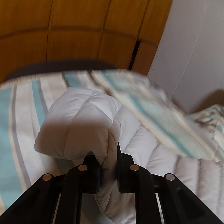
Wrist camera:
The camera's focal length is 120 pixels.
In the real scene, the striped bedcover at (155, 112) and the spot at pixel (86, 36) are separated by 28.0 inches, point to point.
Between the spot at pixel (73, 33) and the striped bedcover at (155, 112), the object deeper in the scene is the spot at pixel (73, 33).
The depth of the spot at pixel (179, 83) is 43.5 inches.
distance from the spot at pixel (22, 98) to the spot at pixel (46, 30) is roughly 21.9 inches
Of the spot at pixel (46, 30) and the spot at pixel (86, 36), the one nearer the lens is the spot at pixel (46, 30).
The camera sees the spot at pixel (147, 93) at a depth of 13.8 inches.
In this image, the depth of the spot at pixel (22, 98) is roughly 8.5 inches.
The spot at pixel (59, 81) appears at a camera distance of 11.7 inches.
